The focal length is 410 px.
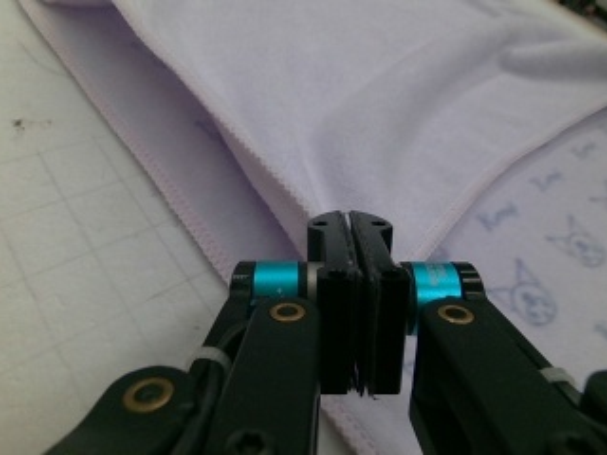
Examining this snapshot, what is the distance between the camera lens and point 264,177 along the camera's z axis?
5.82 inches

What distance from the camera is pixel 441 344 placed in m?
0.07

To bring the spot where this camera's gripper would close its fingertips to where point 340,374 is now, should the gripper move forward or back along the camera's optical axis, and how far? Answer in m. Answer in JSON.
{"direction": "back", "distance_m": 0.031}

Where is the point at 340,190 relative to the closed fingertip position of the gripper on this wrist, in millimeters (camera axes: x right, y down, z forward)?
(5, -22, 54)

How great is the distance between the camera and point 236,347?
74 millimetres

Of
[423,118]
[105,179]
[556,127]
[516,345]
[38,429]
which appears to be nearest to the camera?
[516,345]

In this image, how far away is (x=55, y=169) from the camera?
0.14 metres

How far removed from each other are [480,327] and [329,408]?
46mm

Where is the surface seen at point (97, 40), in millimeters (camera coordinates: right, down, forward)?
(-98, -89, 195)

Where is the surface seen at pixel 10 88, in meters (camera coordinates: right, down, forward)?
(-0.116, -0.055, 0.162)

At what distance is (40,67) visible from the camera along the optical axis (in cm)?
17.4

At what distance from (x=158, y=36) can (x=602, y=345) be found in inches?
9.01

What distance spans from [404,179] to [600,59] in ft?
0.70

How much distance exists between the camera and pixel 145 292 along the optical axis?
0.410 ft

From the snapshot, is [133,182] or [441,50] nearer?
[133,182]

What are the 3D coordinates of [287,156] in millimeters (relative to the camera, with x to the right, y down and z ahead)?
(-7, -30, 171)

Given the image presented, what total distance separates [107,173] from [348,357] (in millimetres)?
113

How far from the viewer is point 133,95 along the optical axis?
178mm

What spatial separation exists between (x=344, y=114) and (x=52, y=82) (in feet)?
0.42

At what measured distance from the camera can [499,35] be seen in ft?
0.93

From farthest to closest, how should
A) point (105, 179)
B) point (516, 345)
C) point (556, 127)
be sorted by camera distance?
point (556, 127)
point (105, 179)
point (516, 345)

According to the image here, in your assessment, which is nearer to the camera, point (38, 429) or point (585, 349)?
point (38, 429)

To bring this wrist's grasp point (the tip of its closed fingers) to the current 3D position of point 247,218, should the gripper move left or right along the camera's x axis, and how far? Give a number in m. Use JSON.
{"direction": "left", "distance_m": 0.030}

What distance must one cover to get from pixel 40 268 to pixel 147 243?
0.100 feet

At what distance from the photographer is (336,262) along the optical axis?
0.08 meters

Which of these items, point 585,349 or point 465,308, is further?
point 585,349

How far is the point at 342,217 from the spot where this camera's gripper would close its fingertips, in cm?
1.0
